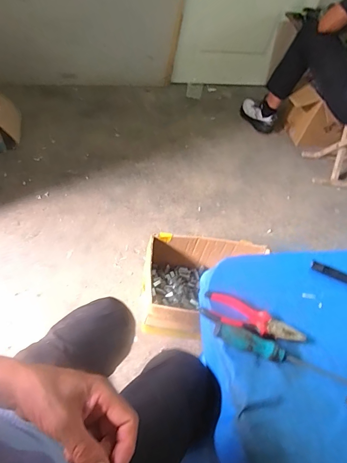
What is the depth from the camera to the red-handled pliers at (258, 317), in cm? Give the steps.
Edge pixels: (209, 303), (308, 338)
True size parallel to the image plane ≈ 16.6 cm
Size in the image = √((308 − 209)² + (338 − 303)²) = 105 px
Focal length ≈ 340 px
Distance = focal length × true size / size in the image = 340 × 16.6 / 105 = 53.8 cm
